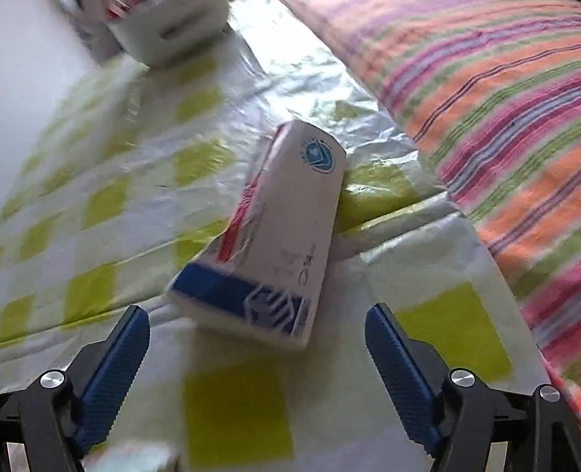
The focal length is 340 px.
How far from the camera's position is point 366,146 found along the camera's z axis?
24.1 centimetres

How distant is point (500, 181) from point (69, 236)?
1.252ft

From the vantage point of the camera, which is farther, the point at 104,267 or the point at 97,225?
the point at 97,225

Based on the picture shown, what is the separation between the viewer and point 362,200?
0.211 metres

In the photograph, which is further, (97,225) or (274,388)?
(97,225)

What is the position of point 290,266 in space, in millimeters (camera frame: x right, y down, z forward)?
(0, 15, 168)

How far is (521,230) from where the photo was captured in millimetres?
180

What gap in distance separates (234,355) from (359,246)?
0.093 m

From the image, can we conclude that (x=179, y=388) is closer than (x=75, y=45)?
Yes

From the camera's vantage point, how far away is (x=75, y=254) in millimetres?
265

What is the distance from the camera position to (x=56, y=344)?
0.677 ft

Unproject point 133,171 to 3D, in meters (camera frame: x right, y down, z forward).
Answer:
(-0.161, -0.067, 0.316)

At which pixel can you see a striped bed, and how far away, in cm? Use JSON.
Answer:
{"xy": [528, 86], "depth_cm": 21.9}

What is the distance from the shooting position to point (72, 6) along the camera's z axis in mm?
990

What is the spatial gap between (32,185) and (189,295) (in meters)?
0.433

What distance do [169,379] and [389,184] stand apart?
0.182m

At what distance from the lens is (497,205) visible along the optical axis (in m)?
0.200

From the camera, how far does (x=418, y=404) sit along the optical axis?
0.242 ft
